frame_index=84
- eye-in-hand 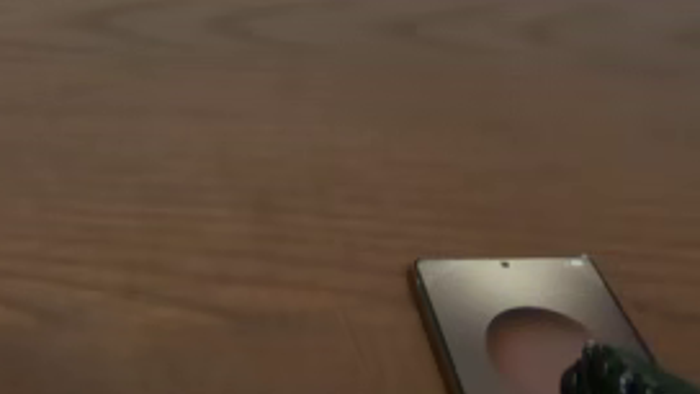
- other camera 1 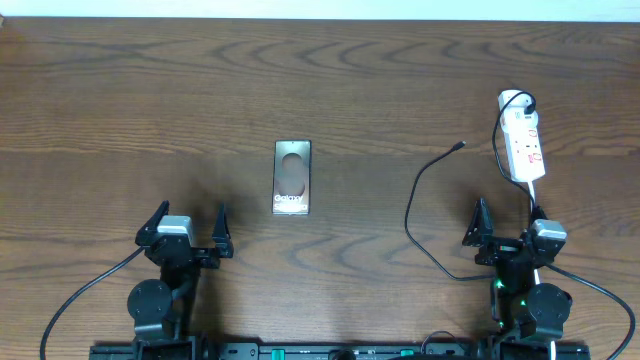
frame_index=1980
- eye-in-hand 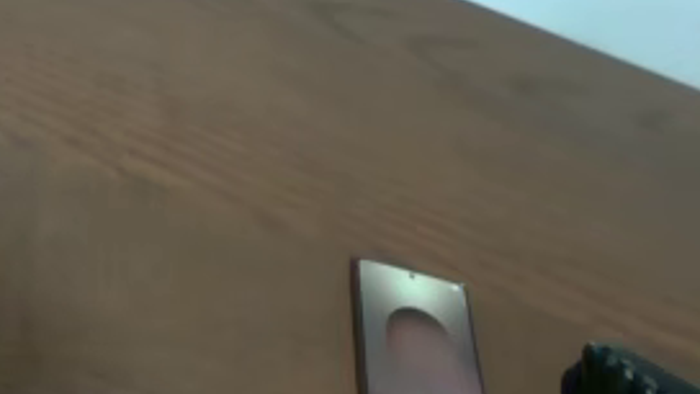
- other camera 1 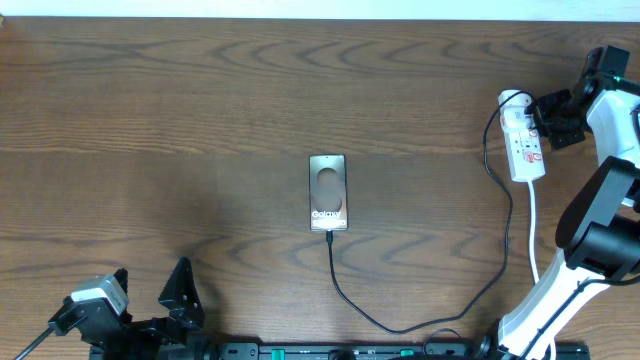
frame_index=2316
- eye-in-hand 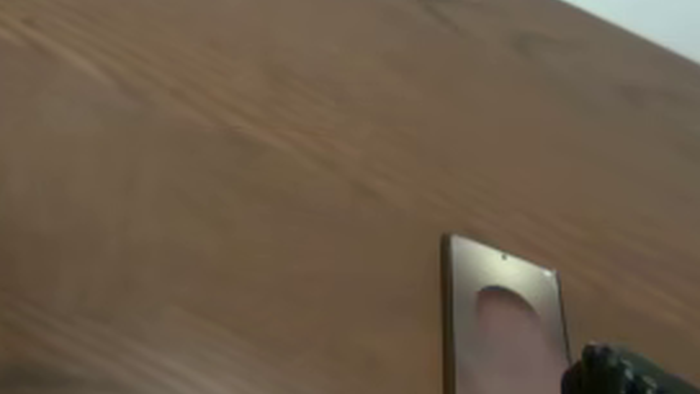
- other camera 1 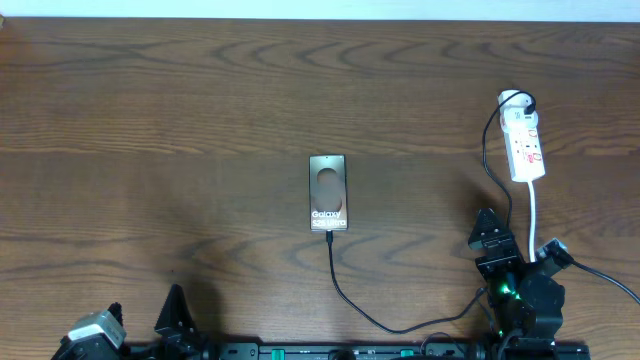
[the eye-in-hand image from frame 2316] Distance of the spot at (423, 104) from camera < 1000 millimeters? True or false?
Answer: true
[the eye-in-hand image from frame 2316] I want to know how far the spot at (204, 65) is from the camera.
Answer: 546 millimeters
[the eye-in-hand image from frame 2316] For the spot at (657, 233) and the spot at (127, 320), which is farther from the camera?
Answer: the spot at (657, 233)
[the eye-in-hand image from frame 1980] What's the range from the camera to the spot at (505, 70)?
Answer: 780 millimeters
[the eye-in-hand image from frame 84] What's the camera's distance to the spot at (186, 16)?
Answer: 523 millimeters
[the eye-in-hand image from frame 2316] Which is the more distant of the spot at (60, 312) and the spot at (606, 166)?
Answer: the spot at (606, 166)
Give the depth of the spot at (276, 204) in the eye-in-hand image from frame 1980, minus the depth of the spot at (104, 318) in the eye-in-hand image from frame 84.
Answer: 228 millimeters
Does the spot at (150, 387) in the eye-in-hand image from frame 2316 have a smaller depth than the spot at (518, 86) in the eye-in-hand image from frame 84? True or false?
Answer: true
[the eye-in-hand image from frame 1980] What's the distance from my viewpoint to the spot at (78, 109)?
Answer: 512 millimeters
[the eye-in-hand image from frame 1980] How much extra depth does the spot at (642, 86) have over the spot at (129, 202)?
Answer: 383 millimeters
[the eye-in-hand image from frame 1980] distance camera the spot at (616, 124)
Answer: 805 millimeters
